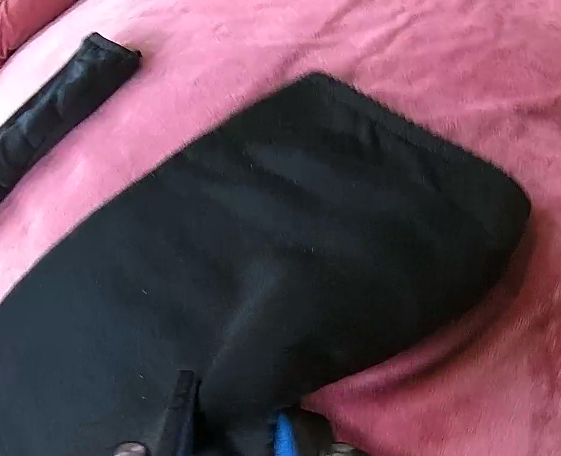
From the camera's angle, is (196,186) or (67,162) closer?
(196,186)

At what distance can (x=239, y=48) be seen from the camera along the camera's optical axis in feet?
0.770

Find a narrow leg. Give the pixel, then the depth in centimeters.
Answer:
(56, 106), 24.6 centimeters

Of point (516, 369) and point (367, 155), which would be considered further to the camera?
point (367, 155)

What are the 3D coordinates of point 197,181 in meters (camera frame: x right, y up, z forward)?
(-0.038, 0.022, 0.168)

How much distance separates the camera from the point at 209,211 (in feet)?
0.511

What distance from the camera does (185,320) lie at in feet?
0.429

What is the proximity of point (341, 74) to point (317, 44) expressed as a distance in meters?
0.039

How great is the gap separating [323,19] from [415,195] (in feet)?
0.535

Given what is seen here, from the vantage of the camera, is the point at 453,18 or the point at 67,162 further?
the point at 67,162

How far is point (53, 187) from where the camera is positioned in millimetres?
224

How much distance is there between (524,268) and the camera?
10.9 cm

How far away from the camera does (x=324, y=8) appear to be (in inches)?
9.24

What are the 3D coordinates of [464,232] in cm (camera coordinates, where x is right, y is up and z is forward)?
(6.4, 0.1, 11.6)

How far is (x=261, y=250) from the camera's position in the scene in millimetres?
136

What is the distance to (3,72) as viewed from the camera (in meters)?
0.629

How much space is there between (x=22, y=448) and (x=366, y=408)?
15.4 centimetres

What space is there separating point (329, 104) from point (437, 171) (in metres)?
0.063
